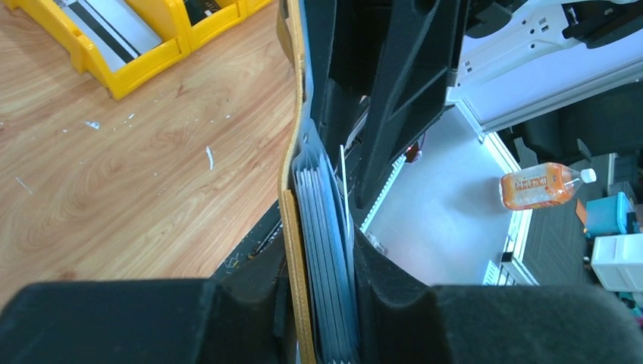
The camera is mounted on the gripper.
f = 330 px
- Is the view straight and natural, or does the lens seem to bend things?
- It looks bent, like a wide-angle lens.
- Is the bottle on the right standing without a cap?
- No, it has a white cap.
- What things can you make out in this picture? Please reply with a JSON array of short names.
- ["yellow bin", "wood-look tabletop", "plastic bottle with white cap", "black gripper fingers", "thin layered item held in the gripper", "blue and white containers"]
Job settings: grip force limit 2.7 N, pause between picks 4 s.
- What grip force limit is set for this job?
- The grip force limit is set to 2.7 N.
- What's the depth of pixel (x=272, y=177) in this frame? Round it. Use a full sentence.
- Pixel (x=272, y=177) lies at roughly 50 cm from the camera.
- Depth to the point at pixel (x=291, y=220), please. Round it. Use a full sentence.
- The camera is separated from the point at pixel (x=291, y=220) by 9 cm.
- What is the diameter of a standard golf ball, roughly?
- About 43 mm.
